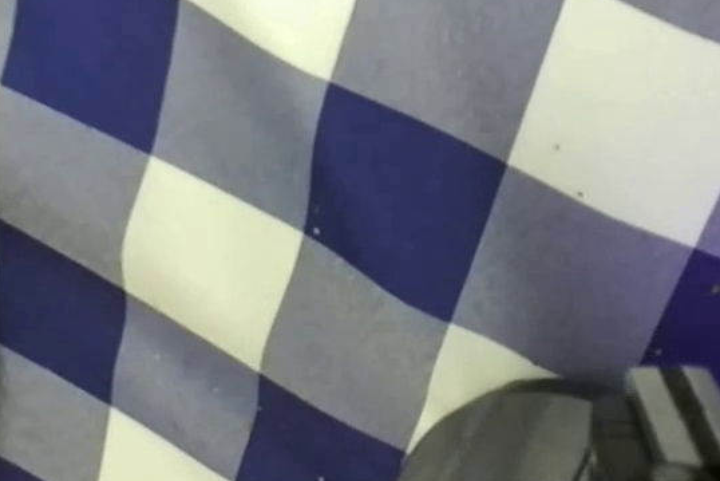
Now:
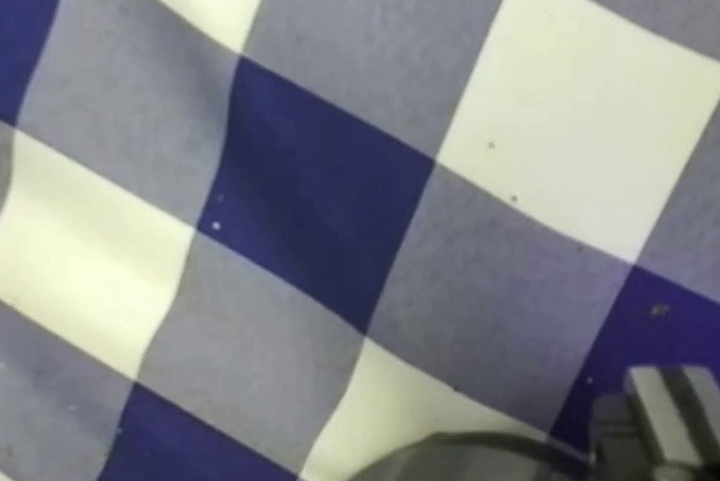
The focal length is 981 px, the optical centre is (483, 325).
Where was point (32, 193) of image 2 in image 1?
[169, 211]
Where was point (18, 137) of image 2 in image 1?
[153, 163]
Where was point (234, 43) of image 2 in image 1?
[323, 71]
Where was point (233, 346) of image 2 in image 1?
[346, 336]
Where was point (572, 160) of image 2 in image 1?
[632, 158]
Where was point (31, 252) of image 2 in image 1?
[167, 262]
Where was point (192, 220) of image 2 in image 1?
[300, 226]
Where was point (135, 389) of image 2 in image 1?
[261, 377]
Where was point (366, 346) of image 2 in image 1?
[451, 328]
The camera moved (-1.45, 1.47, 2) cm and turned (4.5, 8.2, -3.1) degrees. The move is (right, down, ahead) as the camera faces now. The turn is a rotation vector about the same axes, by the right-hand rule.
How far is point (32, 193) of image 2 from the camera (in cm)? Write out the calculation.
Same point in image 1: (169, 211)
Lens distortion: small
With the camera's turn undone = (169, 211) rotated by (-4.5, -8.2, 3.1) degrees = (14, 263)
Parallax in y = 263 - 193 = 70 px
Pixels from centre = 263 - 325 = -62 px
Depth = (focal length * move down - pixels from centre * move ahead) / parallax = (981 * 1.47 - (-62) * 2) / 70 = (1442.07 - (-124)) / 70 = 1566.07 / 70 = 22.4 cm
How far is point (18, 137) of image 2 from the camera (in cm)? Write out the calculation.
Same point in image 1: (153, 163)
Lens distortion: small
With the camera's turn undone = (153, 163) rotated by (-4.5, -8.2, 3.1) degrees = (0, 212)
Parallax in y = 212 - 137 = 75 px
Pixels from centre = 212 - 325 = -113 px
Depth = (focal length * move down - pixels from centre * move ahead) / parallax = (981 * 1.47 - (-113) * 2) / 75 = (1442.07 - (-226)) / 75 = 1668.07 / 75 = 22.2 cm
